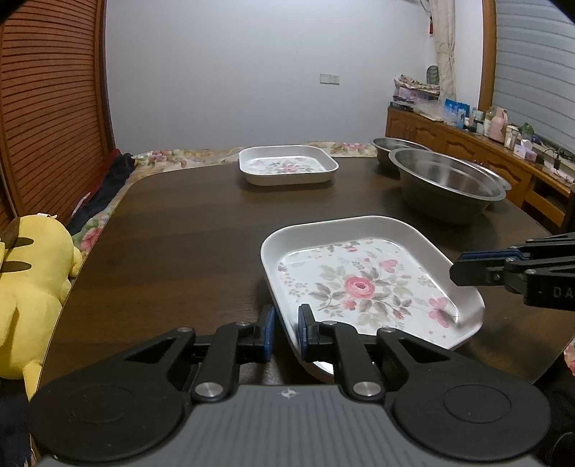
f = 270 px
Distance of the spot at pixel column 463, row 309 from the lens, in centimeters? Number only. 16.7
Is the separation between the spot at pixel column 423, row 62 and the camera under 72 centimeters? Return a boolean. false
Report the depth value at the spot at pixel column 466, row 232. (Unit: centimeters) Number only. 27.7
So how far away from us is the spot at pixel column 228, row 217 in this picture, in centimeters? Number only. 28.6
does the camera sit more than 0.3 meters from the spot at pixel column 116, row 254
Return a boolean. false
